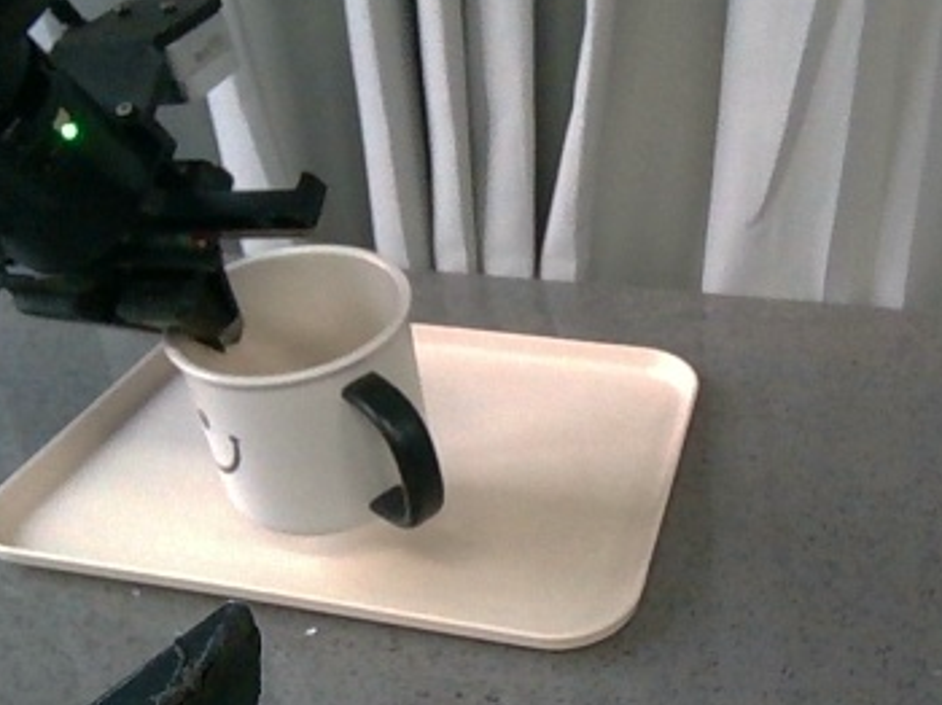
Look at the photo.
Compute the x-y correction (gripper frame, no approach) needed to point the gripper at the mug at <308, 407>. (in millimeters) Left 127 millimeters, down 137 millimeters.
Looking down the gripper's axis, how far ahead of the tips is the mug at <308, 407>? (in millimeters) 276 millimeters.
